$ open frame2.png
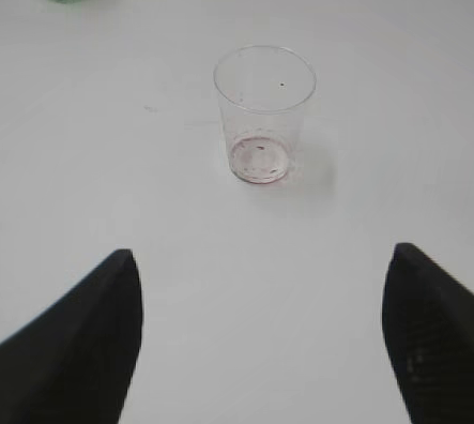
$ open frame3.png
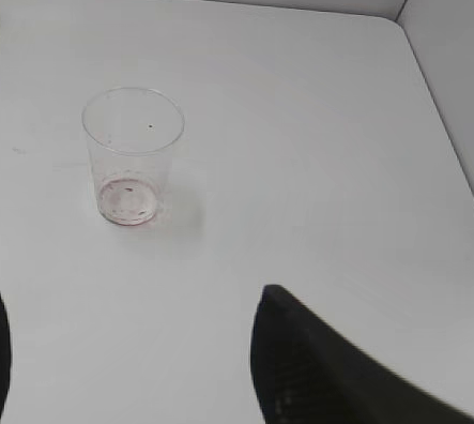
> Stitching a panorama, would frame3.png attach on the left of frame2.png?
No
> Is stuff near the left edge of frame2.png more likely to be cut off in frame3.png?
Yes
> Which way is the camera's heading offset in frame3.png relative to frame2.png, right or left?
Right
